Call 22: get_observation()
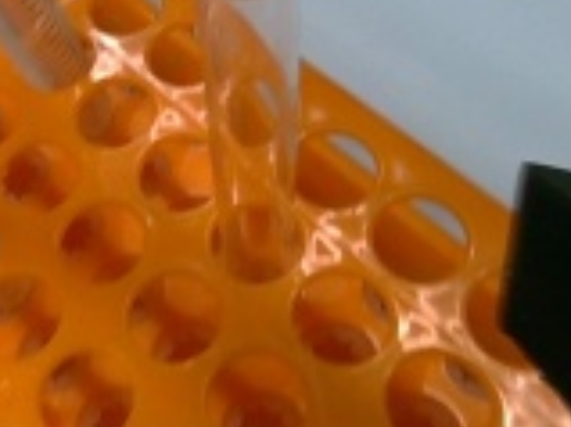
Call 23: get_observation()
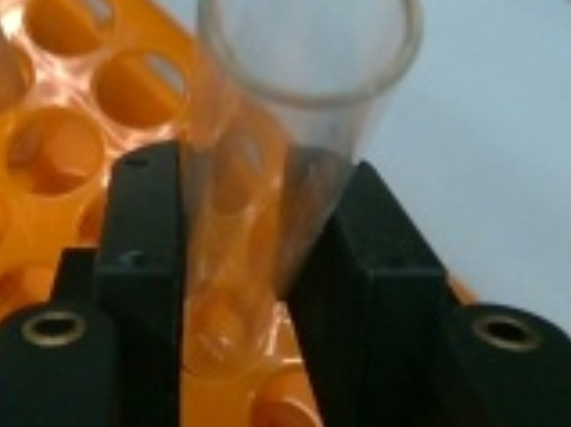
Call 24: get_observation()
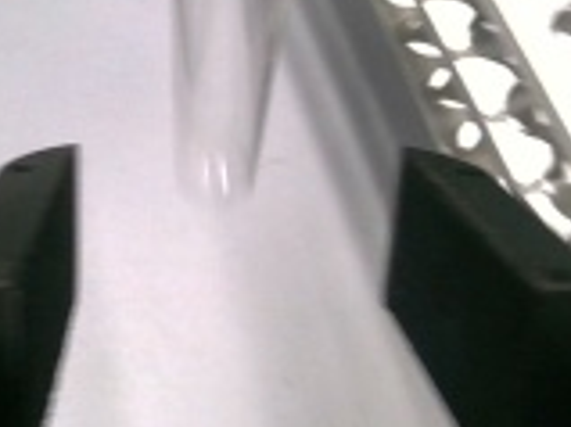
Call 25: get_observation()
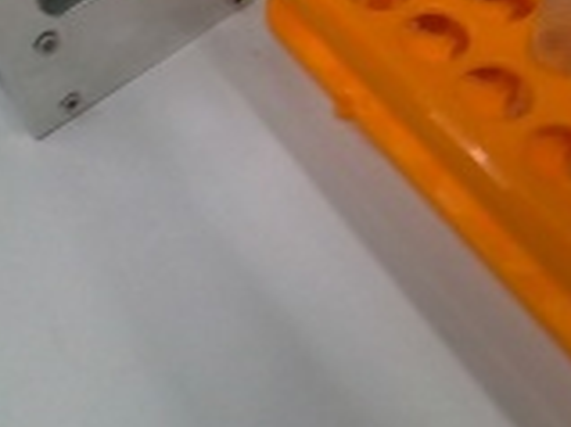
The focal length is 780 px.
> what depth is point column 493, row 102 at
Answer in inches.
approximately 8.1 inches
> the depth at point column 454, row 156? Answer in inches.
approximately 7.9 inches
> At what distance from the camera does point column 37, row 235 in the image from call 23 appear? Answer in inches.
approximately 5.4 inches
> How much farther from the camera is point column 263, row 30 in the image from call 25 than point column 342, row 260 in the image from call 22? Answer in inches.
4.5 inches
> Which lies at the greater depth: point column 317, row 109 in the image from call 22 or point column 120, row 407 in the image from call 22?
point column 317, row 109 in the image from call 22
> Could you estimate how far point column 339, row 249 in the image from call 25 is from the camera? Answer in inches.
approximately 9.3 inches
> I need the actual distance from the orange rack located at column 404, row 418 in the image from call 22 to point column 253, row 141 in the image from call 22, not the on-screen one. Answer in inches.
approximately 2.3 inches
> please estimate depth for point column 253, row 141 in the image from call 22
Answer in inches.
approximately 5.1 inches
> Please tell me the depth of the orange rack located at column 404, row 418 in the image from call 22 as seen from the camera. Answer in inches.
approximately 5.9 inches
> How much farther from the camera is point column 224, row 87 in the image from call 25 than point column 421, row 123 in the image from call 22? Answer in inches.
1.4 inches
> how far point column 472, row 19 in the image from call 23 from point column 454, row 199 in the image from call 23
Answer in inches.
approximately 2.4 inches
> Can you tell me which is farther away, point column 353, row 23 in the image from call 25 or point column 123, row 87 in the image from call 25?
point column 123, row 87 in the image from call 25
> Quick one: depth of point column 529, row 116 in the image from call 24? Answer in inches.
approximately 7.4 inches
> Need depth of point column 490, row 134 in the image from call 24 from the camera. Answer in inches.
approximately 8.1 inches
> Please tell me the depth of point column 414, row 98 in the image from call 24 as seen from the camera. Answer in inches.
approximately 10.1 inches
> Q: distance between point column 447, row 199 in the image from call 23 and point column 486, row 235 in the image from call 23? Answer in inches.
approximately 0.5 inches
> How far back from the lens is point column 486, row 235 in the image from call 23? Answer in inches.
approximately 8.2 inches
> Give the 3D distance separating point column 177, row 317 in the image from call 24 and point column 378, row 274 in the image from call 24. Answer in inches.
approximately 2.3 inches
